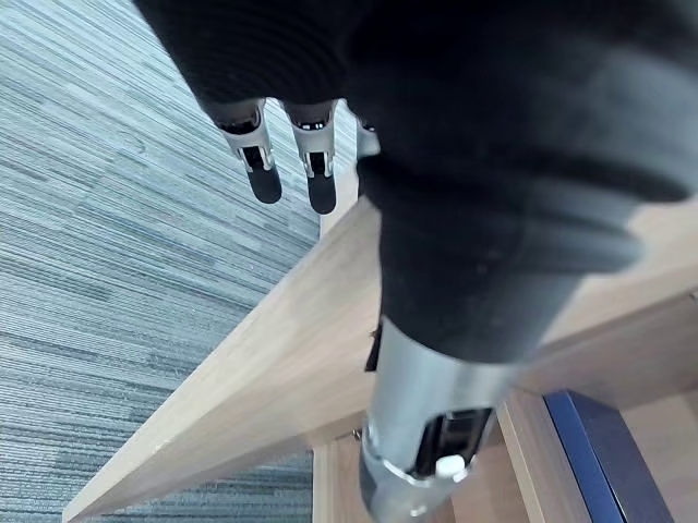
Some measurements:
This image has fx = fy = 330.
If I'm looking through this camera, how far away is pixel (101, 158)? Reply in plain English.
Pixel (101, 158) appears at a camera distance of 77.0 cm.

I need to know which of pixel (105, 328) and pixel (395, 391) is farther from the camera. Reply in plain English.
Between pixel (105, 328) and pixel (395, 391), the object deeper in the scene is pixel (105, 328).

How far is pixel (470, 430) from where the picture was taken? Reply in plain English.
From where the picture was taken, pixel (470, 430) is about 7.8 cm away.

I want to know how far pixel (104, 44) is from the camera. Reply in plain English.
The distance from the camera to pixel (104, 44) is 97.4 cm.

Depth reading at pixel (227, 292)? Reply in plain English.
The depth of pixel (227, 292) is 79.1 cm.

